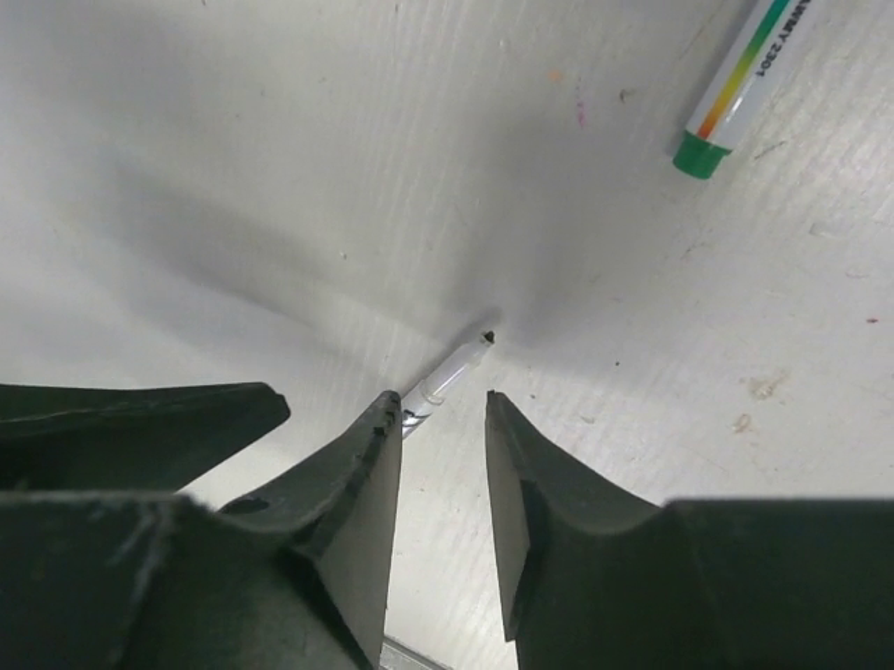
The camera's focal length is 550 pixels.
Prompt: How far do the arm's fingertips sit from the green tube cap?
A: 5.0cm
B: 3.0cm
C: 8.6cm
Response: C

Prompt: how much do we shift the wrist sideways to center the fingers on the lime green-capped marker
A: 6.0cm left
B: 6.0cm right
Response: B

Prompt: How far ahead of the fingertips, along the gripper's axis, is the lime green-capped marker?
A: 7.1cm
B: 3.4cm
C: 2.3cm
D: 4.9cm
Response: C

